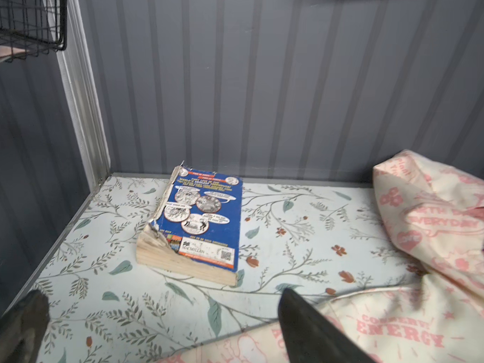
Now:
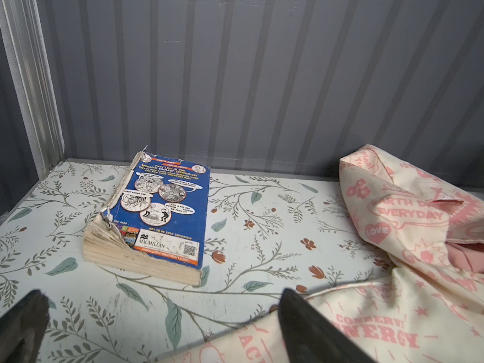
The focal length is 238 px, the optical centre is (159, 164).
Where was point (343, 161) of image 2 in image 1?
[376, 168]
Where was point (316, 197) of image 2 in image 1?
[349, 204]
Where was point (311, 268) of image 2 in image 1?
[341, 273]
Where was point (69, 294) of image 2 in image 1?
[128, 290]
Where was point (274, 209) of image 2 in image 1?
[305, 217]
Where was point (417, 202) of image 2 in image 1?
[451, 210]
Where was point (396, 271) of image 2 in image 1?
[426, 277]
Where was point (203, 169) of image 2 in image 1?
[236, 181]
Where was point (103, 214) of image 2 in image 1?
[150, 224]
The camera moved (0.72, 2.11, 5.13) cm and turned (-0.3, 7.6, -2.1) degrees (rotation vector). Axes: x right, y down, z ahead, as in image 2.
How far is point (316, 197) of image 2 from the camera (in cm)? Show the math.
In image 1: (349, 204)
Lens distortion: small
Corrected for the turn = (349, 204) rotated by (0.3, -7.6, 2.1) degrees = (301, 205)
Parallax in x = 301 - 316 = -15 px
Pixels from centre = 301 - 159 = 142 px
Depth = (focal length × move right - pixels from centre × move ahead) / parallax = (238 × 0.72 - 142 × 5.13) / (-15) = (171.36 - 728.46) / (-15) = -557.1 / (-15) = 37.1 cm
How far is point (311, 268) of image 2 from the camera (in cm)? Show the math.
In image 1: (341, 273)
Lens distortion: small, but non-square pixels can throw off triangulation
Estimated depth ≈ 26.5 cm
